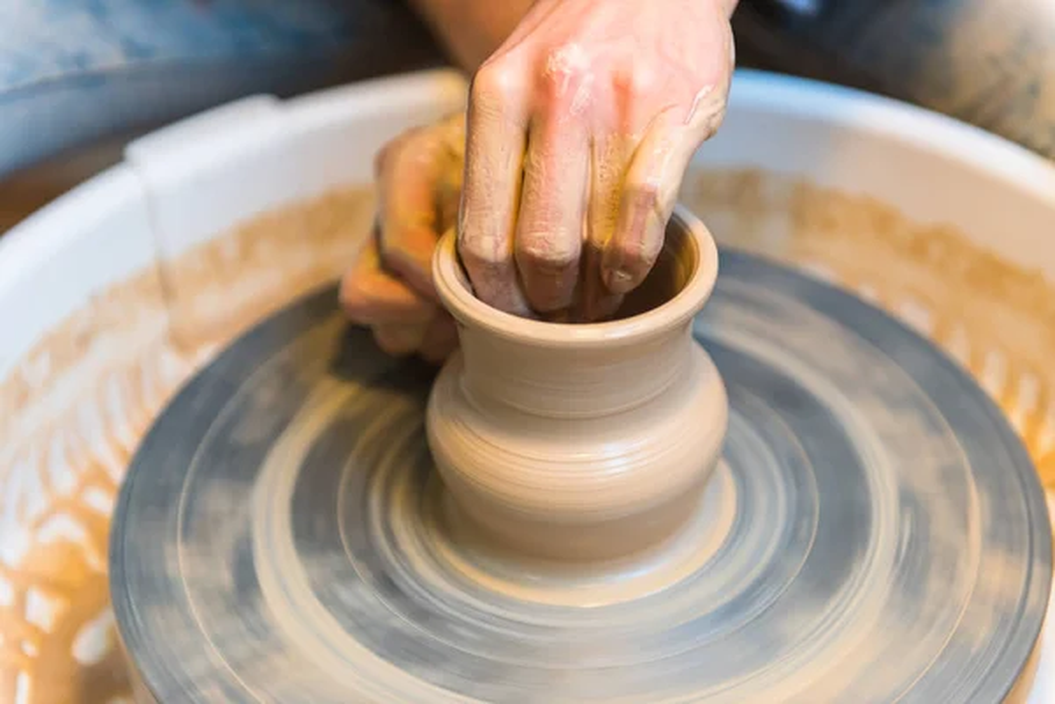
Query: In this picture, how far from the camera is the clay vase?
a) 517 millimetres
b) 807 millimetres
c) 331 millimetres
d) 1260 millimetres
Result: a)
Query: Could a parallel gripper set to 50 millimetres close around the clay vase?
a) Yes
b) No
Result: b)
